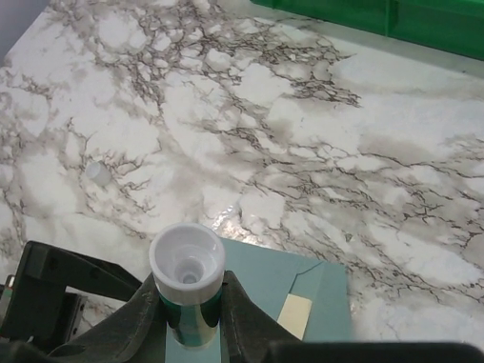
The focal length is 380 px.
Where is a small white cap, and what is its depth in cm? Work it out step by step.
Pixel: (187, 252)
Opposite edges: (187, 223), (187, 304)
Apparent size = 304 − 223 = 81 px
Real size ≈ 2.2 cm
Distance from the camera = focal length × real size ÷ apparent size = 380 × 2.2 ÷ 81 = 10.3 cm
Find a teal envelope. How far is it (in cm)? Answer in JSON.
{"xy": [270, 275], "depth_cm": 29.3}
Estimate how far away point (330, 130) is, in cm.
31.8
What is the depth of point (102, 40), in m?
0.502
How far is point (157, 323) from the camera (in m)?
0.112
